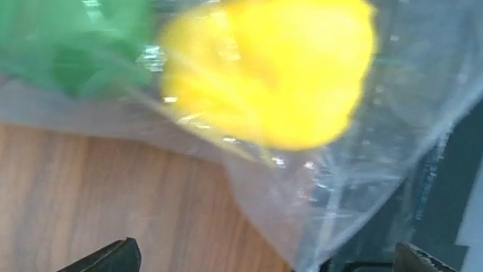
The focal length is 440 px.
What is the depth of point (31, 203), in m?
0.206
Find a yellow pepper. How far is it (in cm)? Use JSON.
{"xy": [272, 62], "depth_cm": 16.8}
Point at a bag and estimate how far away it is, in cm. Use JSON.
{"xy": [372, 130], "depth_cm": 28.3}
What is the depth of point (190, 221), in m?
0.245
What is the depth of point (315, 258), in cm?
29.2
